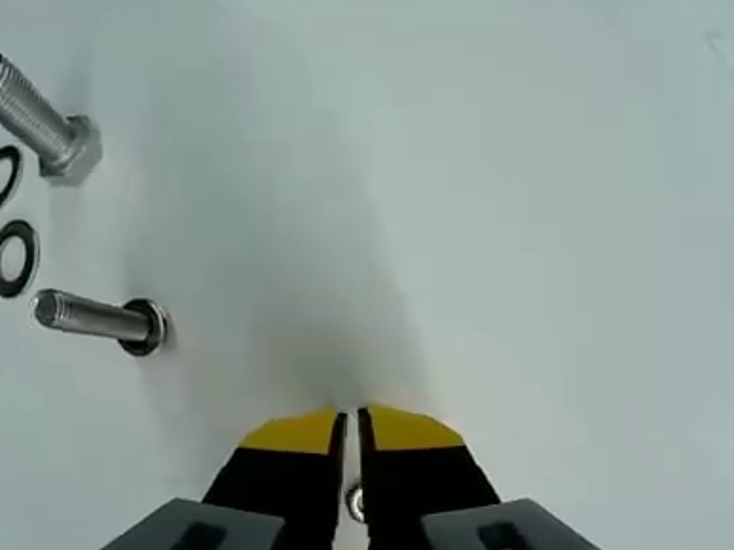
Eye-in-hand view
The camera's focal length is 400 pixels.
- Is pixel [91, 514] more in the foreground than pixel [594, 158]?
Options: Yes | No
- Yes
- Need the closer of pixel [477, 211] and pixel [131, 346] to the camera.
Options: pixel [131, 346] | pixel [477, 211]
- pixel [131, 346]
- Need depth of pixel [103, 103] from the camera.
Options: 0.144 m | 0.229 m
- 0.144 m
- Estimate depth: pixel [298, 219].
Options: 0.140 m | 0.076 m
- 0.140 m
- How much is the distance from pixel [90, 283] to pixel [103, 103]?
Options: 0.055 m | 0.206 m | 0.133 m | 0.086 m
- 0.086 m
